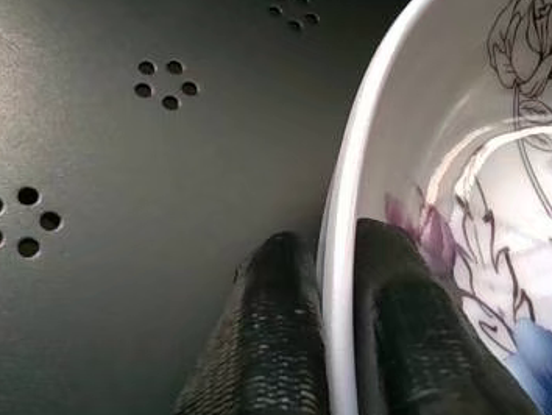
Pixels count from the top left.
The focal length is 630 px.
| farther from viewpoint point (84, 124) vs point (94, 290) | Point (84, 124). |
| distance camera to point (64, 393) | 117mm. |
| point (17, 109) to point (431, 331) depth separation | 80mm. |
